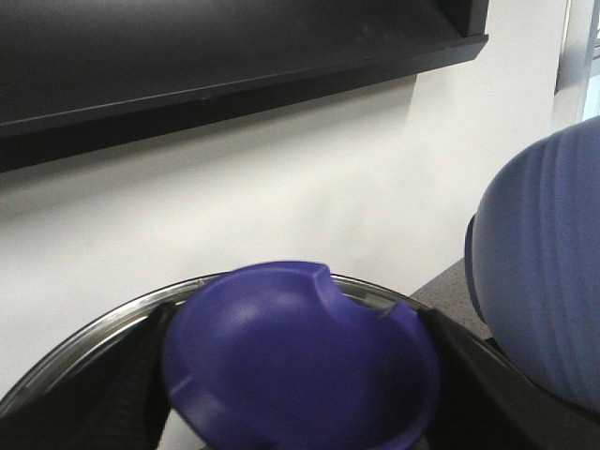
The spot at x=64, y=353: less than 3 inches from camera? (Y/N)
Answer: N
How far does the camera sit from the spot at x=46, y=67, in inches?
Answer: 8.6
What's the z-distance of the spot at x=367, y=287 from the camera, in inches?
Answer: 7.5
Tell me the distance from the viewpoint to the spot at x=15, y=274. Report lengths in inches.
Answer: 10.9
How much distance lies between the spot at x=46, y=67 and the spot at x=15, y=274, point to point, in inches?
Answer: 5.1
